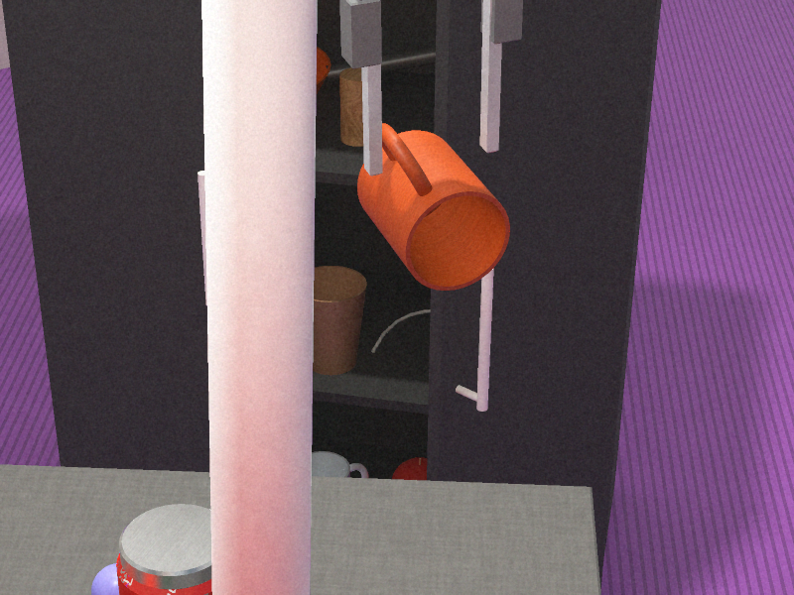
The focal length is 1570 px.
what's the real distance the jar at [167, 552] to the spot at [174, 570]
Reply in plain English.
About 1.9 cm apart.
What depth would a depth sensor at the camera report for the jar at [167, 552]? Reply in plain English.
Around 102.8 cm.
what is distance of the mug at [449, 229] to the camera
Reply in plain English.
Looks like 103.8 cm.
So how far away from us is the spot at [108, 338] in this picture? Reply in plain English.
About 189.2 cm from the camera.
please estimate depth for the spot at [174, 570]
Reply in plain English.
I'd estimate 101.3 cm.
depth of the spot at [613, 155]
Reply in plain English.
163.9 cm.
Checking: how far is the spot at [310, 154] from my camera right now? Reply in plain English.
Depth: 57.8 cm.
